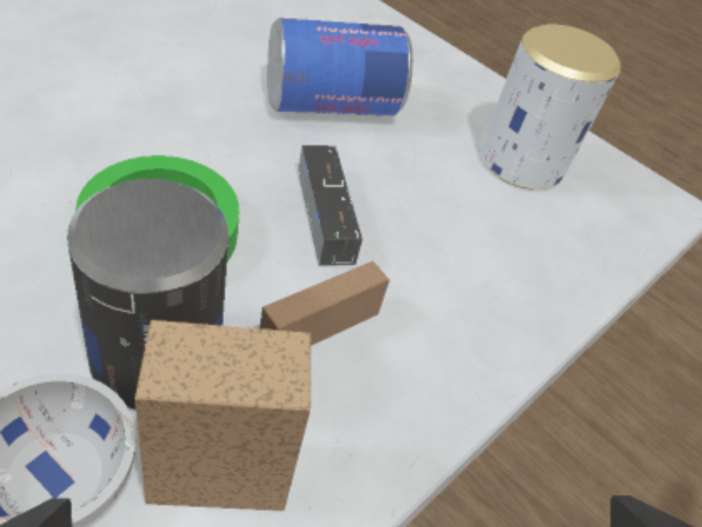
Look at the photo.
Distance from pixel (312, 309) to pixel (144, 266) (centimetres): 12.0 cm
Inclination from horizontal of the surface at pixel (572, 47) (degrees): 0°
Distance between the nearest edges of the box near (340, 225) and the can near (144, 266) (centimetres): 9.0 cm
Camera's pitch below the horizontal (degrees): 47°
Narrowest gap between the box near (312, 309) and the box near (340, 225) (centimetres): 2.7 cm
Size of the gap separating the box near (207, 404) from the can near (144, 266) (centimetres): 1.1 cm
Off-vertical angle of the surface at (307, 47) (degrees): 56°
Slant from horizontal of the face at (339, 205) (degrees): 0°
